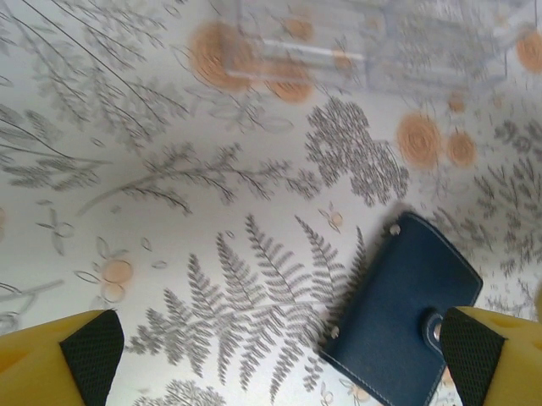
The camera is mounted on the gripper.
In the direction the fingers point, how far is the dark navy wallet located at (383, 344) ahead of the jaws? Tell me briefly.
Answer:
Around 6.3cm forward.
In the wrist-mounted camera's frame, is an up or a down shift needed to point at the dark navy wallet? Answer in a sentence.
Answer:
The answer is down.
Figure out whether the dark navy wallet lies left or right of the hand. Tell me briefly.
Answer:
Hmm, right.
